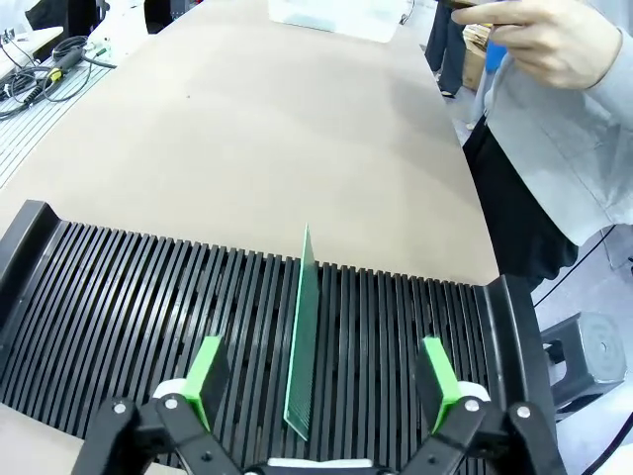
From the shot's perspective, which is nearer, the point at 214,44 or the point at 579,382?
the point at 214,44

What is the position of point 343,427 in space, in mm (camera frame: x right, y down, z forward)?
(19, 125, 224)

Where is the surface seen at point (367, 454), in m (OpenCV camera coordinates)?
(0.035, 0.142, 0.212)

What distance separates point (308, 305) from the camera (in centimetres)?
25.2

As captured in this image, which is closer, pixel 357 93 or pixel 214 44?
pixel 357 93

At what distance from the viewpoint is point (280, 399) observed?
22.8 cm

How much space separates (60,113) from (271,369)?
30.95 inches

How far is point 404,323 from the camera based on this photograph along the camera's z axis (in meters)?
0.279

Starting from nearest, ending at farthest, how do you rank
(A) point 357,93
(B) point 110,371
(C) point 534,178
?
(B) point 110,371
(C) point 534,178
(A) point 357,93

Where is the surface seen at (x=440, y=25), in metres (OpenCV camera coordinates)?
(0.967, -1.718, 2.262)

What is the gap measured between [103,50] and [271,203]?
820 mm

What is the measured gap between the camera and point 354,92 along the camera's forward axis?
53.6 centimetres

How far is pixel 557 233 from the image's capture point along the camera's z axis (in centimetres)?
43.0

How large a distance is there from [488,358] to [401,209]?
0.187 metres

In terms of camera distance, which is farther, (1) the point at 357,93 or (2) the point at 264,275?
(1) the point at 357,93

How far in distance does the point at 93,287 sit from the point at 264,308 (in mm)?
145

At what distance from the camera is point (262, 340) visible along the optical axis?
0.251 meters

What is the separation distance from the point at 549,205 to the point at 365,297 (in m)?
0.323

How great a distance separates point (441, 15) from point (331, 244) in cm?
273.1

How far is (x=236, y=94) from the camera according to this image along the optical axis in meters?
0.483

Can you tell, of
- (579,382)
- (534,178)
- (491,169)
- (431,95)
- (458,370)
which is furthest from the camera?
(579,382)

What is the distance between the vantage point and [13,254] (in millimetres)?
222

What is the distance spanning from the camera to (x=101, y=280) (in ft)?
0.829
